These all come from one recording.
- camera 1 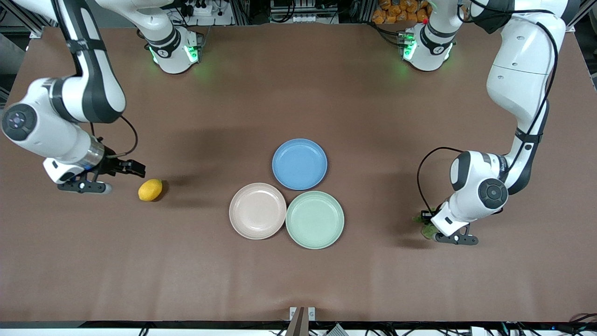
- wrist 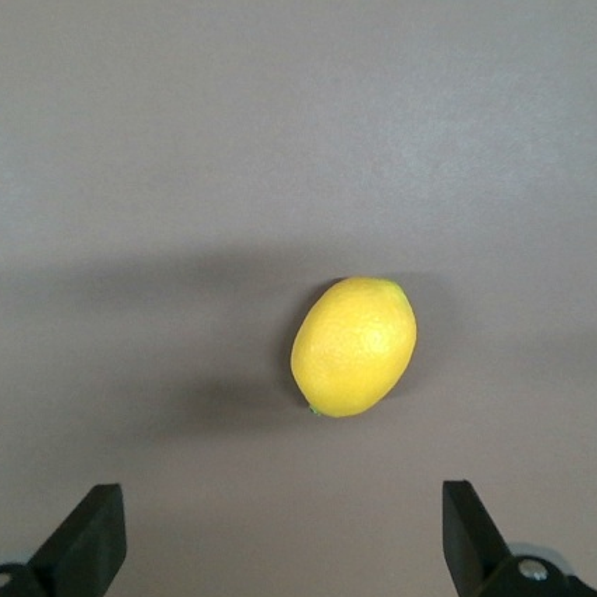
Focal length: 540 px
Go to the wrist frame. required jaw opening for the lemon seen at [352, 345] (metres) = 0.063
